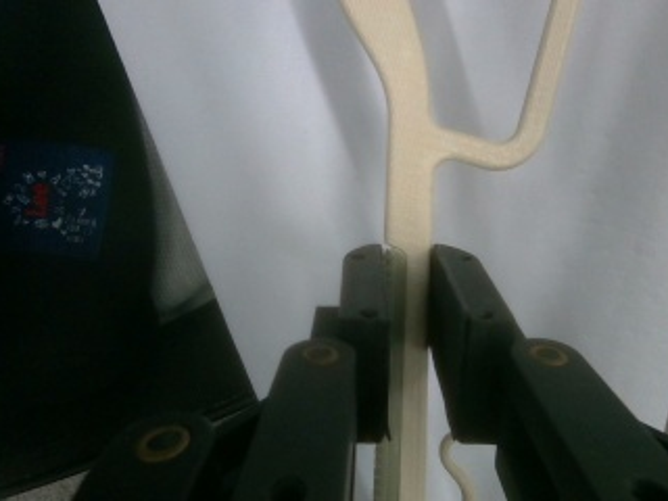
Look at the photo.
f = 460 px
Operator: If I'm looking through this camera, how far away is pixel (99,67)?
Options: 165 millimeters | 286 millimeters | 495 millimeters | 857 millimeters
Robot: 165 millimeters
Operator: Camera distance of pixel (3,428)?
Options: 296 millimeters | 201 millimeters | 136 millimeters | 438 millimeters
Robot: 201 millimeters
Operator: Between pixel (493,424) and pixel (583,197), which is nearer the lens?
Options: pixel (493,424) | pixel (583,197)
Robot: pixel (493,424)
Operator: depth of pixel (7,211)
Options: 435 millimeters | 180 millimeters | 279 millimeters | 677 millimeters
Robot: 180 millimeters
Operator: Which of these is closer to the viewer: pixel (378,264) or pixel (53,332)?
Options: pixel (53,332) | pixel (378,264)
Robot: pixel (378,264)
